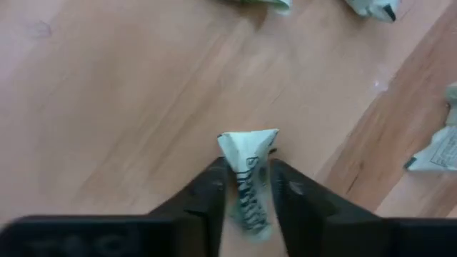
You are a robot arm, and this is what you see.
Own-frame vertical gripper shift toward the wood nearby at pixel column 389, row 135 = up
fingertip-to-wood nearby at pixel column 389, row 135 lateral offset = right by 73 mm
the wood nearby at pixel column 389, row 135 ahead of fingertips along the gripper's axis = 16 mm
